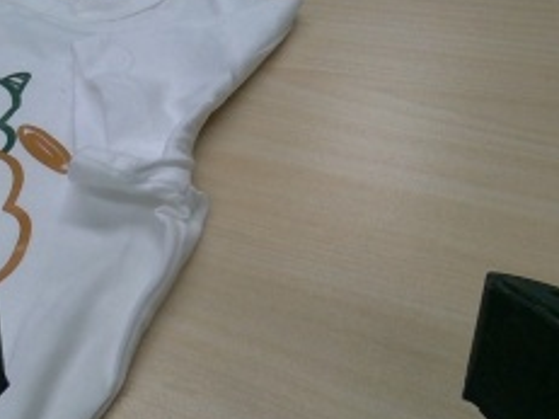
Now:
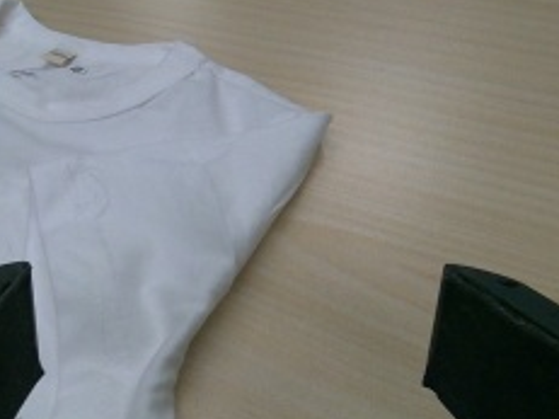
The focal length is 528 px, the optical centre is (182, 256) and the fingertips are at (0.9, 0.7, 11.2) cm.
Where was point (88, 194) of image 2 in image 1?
[117, 58]
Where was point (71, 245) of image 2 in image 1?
[109, 82]
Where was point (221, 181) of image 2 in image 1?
[219, 36]
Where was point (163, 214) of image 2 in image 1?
[176, 59]
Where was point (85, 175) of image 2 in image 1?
[115, 46]
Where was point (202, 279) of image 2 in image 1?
[207, 87]
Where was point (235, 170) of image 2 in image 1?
[230, 30]
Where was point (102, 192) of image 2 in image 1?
[128, 55]
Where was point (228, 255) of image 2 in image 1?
[226, 73]
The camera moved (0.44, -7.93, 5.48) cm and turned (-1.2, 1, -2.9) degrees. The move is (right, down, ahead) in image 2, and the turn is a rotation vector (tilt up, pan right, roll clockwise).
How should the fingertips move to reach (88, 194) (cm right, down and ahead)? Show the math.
Same point in image 1: (117, 58)
Lens distortion: small
With the camera's turn undone = (117, 58) rotated by (1.2, -1, 2.9) degrees = (118, 42)
Disparity in y = 42 - 194 = -152 px
Pixels from centre = 42 - 256 = -214 px
Depth = (focal length * move down - pixels from centre * move ahead) / disparity = (528 * (-7.93) - (-214) * 5.48) / (-152) = (-4187.04 - (-1172.72)) / (-152) = -3014.32 / (-152) = 19.8 cm
Right of the camera = (x - centre x) * depth / focal length = (88 - 182) * 19.8 / 528 = -3.5 cm
Down from the camera = (y - centre y) * depth / focal length = (194 - 256) * 19.8 / 528 = -2.3 cm
Offset = (right, down, depth) - fingertips = (-3.5, -2.3, 19.8) - (0.9, 0.7, 11.2) = (-4.4, -3.0, 8.6) cm
Between the fingers? no
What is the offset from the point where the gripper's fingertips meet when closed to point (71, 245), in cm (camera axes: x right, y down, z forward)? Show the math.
Same point in image 1: (109, 82)
Lens distortion: small
With the camera's turn undone = (109, 82) rotated by (1.2, -1, 2.9) degrees = (108, 65)
Disparity in y = 65 - 245 = -180 px
Pixels from centre = 65 - 256 = -191 px
Depth = (focal length * move down - pixels from centre * move ahead) / disparity = (528 * (-7.93) - (-191) * 5.48) / (-180) = (-4187.04 - (-1046.68)) / (-180) = -3140.36 / (-180) = 17.4 cm
Right of the camera = (x - centre x) * depth / focal length = (71 - 182) * 17.4 / 528 = -3.7 cm
Down from the camera = (y - centre y) * depth / focal length = (245 - 256) * 17.4 / 528 = -0.4 cm
Offset = (right, down, depth) - fingertips = (-3.7, -0.4, 17.4) - (0.9, 0.7, 11.2) = (-4.6, -1.1, 6.2) cm
Between the fingers? no
